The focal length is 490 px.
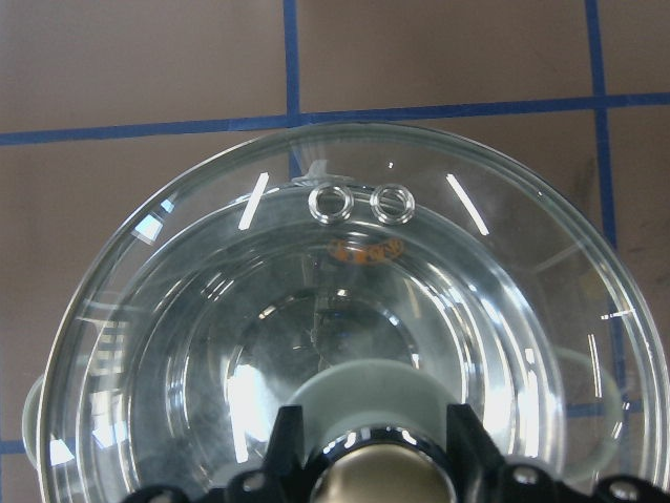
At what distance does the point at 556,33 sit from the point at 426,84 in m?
0.11

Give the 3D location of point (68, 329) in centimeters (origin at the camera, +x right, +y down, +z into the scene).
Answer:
(-10.9, 3.2, 19.9)

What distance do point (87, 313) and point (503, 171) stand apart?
0.621 feet

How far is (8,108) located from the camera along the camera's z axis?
386 mm

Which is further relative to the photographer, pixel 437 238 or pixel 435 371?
pixel 435 371

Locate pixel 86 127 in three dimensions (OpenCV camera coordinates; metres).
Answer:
(-0.196, -0.098, 0.385)

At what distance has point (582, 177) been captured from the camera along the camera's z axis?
37.9 cm

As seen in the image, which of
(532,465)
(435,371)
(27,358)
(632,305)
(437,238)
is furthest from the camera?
(27,358)

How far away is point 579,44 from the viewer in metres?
0.38

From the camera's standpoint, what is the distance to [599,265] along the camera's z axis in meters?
0.21

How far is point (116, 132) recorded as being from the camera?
0.38 m

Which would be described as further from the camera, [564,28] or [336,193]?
[564,28]

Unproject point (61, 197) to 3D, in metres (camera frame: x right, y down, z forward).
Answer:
(-0.214, -0.042, 0.382)

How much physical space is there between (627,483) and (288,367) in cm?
19.3

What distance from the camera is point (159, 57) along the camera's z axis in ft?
1.27

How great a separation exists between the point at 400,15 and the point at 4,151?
1.091 feet

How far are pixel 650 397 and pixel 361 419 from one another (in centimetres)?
13.4

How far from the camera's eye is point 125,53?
15.25 inches

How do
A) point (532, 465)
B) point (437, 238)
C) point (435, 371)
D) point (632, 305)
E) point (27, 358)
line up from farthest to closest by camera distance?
point (27, 358), point (435, 371), point (437, 238), point (632, 305), point (532, 465)

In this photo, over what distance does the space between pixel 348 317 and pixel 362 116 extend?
184 mm

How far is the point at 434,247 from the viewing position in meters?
0.24

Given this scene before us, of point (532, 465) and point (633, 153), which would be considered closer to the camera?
point (532, 465)

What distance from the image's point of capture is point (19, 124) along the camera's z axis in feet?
1.26
